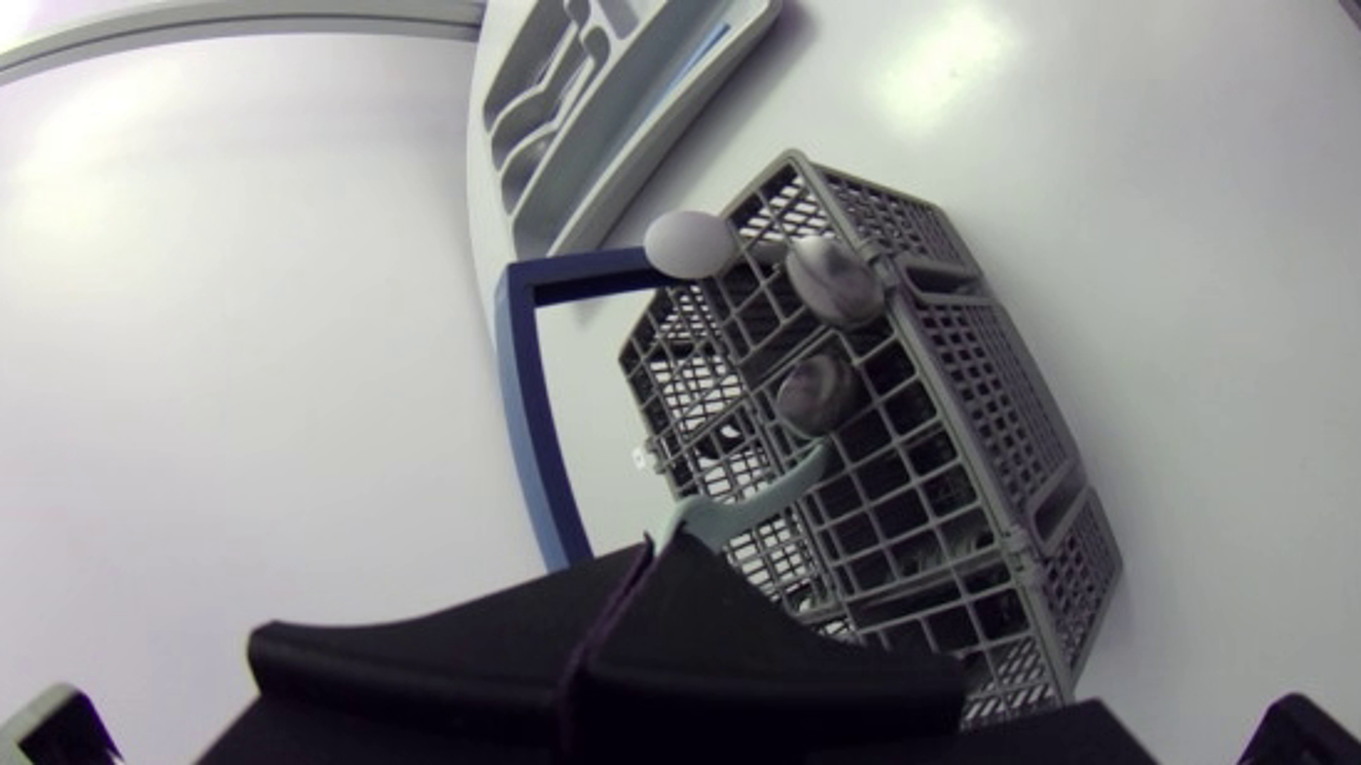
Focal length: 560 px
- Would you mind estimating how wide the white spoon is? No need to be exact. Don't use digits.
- three centimetres
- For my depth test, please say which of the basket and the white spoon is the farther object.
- the white spoon
